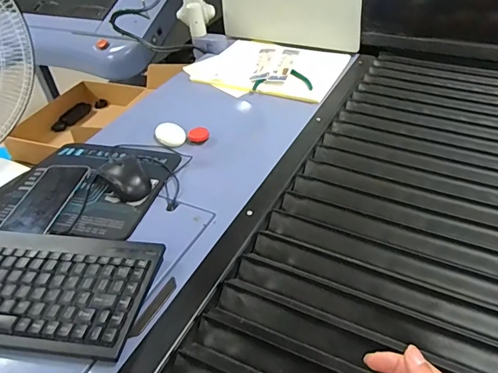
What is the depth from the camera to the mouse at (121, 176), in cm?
66.0
